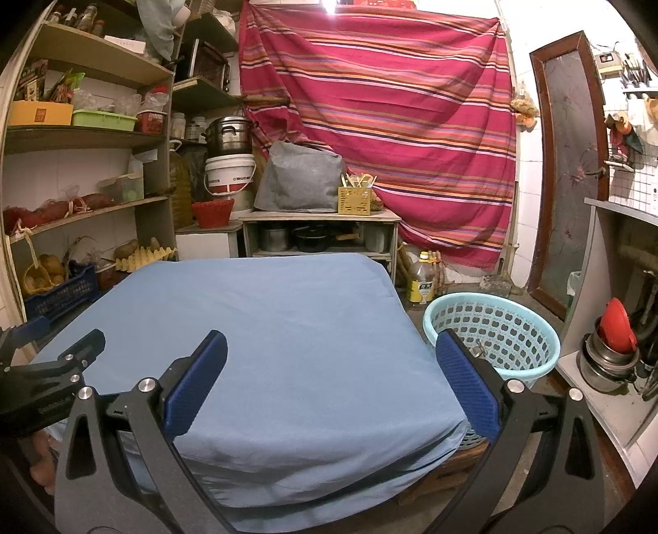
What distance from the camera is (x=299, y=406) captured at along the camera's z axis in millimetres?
246

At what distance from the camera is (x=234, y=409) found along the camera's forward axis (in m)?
0.23

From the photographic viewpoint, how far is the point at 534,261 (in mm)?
1404

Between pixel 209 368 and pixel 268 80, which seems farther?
pixel 268 80

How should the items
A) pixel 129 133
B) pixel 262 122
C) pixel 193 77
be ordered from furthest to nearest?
1. pixel 262 122
2. pixel 193 77
3. pixel 129 133

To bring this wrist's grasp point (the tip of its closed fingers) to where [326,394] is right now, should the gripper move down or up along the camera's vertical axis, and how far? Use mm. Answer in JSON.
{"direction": "down", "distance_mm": 115}

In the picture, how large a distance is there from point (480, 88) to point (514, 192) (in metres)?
0.79

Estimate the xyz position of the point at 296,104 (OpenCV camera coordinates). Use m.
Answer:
(-0.199, -0.965, 1.334)

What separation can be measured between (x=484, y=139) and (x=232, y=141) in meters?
1.57

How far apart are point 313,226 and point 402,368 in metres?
1.08

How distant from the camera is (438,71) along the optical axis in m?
1.15

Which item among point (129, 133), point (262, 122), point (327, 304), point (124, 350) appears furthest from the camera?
point (262, 122)

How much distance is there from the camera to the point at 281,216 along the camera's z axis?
3.889ft

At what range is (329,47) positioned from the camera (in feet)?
3.75

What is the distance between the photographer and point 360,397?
0.26 metres

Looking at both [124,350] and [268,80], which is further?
[268,80]

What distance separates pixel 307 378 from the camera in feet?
0.94

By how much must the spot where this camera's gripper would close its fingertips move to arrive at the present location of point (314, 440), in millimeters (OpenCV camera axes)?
(-15, 137, 72)

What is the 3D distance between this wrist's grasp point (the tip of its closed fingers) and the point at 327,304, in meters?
0.35

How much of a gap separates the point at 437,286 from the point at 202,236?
1355mm

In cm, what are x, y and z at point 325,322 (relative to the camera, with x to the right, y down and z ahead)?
(-0.5, 10.0, 41.2)

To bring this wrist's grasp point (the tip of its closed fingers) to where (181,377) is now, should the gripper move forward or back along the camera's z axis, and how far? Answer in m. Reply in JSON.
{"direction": "back", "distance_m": 0.060}

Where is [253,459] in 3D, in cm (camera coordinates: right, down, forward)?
(-7.5, 19.7, 18.8)

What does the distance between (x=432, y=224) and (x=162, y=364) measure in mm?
1574

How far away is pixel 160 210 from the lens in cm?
102.3

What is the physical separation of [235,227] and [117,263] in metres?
0.61
